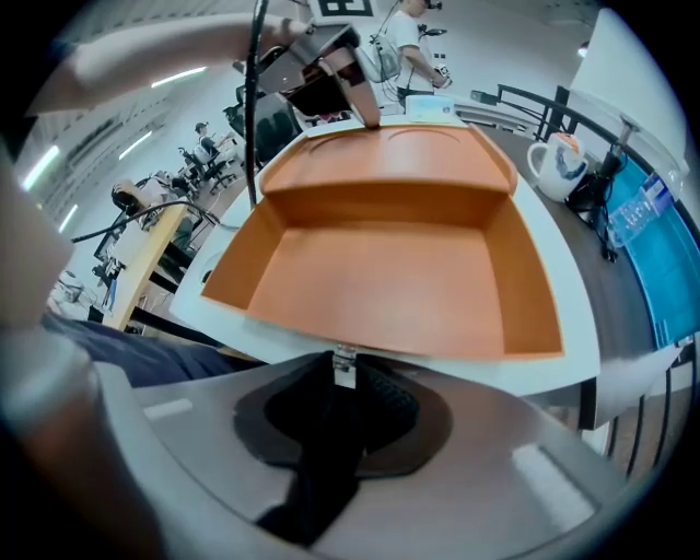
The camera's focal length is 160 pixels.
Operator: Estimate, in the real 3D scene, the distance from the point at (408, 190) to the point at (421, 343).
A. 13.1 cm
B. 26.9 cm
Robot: A
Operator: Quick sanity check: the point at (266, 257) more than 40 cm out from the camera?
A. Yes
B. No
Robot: B
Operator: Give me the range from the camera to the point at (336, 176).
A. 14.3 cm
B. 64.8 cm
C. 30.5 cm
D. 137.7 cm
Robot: A
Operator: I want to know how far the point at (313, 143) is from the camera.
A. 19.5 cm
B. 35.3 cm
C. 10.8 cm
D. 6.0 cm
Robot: A
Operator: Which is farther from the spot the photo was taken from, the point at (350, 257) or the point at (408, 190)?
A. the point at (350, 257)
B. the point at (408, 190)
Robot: A
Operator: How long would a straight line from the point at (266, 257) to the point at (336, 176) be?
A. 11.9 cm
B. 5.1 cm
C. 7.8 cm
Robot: A
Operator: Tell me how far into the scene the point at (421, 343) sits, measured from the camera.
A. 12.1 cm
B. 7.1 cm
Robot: A
